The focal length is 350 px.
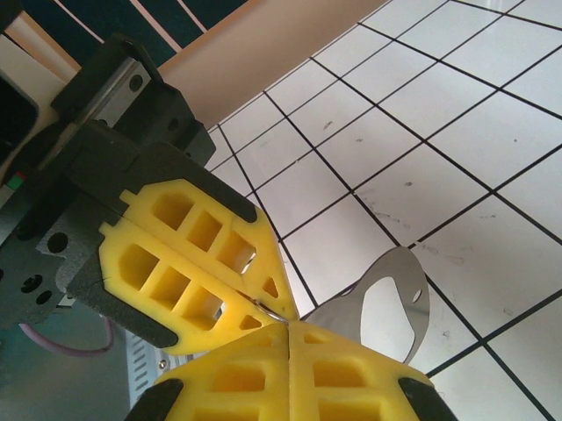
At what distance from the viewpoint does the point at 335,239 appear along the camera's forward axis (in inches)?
14.76

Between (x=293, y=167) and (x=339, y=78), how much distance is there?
0.176 metres

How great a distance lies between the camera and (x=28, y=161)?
105 mm

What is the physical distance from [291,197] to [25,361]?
1.490ft

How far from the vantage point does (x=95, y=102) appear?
11.4cm

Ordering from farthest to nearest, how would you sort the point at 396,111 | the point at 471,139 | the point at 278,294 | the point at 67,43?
1. the point at 67,43
2. the point at 396,111
3. the point at 471,139
4. the point at 278,294

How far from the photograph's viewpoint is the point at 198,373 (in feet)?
0.217

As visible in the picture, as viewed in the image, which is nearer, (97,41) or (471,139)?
(471,139)

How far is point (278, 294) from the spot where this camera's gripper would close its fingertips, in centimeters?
1.8

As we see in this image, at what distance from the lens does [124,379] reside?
15.75 inches

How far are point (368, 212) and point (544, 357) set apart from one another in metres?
0.191

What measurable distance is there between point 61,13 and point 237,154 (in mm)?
322

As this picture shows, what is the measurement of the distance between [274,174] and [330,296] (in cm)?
20.2

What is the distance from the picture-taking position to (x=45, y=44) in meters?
0.505

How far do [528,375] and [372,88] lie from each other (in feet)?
1.249

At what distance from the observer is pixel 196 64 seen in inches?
24.03

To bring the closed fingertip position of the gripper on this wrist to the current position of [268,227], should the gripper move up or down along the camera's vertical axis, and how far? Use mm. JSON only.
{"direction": "up", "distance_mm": 30}

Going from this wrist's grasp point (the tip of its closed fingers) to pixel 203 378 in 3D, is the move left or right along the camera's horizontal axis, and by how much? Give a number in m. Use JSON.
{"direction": "left", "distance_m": 0.017}

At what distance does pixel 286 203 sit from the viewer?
438 millimetres

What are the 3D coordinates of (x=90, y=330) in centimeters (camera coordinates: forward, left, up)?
(47.0, 26.0, -15.9)

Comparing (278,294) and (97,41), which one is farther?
(97,41)

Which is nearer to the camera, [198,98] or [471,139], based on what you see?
[471,139]

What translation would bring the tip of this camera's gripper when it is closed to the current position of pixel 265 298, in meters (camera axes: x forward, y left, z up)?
(0.013, 0.007, 0.009)

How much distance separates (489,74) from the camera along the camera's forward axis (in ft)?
1.320

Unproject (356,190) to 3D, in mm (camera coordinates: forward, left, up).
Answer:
(399, -87, 27)

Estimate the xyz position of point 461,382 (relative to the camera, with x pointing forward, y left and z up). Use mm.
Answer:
(256, -135, -126)

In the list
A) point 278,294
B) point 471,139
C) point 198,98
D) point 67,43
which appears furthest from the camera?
point 198,98
